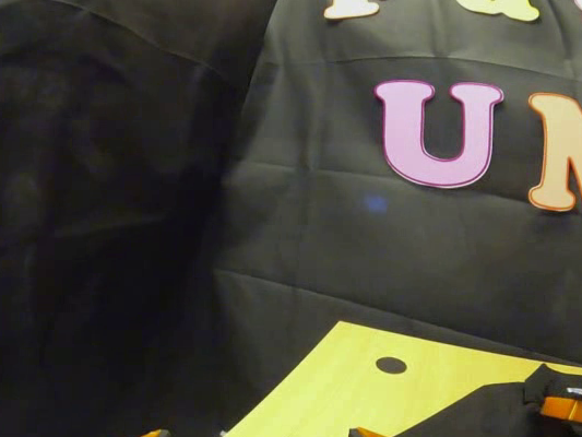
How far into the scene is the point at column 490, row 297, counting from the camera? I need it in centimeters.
roughly 68.2 cm
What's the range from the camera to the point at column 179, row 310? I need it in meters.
roughly 0.773 m
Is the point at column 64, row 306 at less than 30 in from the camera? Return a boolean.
true
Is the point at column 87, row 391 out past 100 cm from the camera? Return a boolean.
false
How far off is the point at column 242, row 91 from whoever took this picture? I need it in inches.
roughly 35.5 in
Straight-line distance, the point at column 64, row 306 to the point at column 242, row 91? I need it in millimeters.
roughly 755 mm
